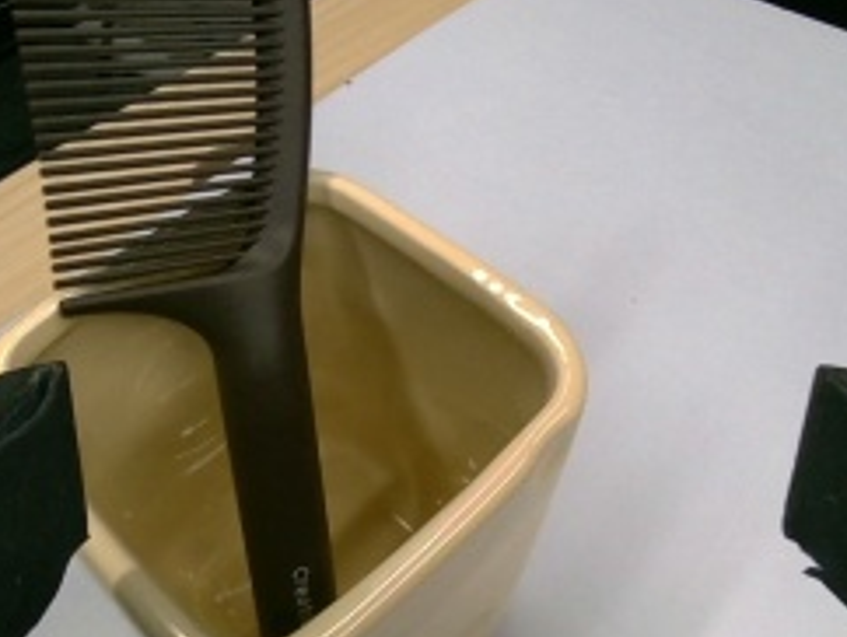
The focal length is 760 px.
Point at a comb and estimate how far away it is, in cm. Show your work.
Position in the image: (162, 54)
Edges: (65, 309), (300, 298)
Size in pixels = sqrt((300 - 65)^2 + (309 - 298)^2) = 235 px
Real size ≈ 4.2 cm
Distance = focal length * real size / size in pixels = 760 * 4.2 / 235 = 13.6 cm
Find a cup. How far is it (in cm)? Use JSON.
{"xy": [446, 362], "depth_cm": 16.0}
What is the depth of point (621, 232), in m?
0.296
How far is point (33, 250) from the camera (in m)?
0.326
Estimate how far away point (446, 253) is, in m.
0.139
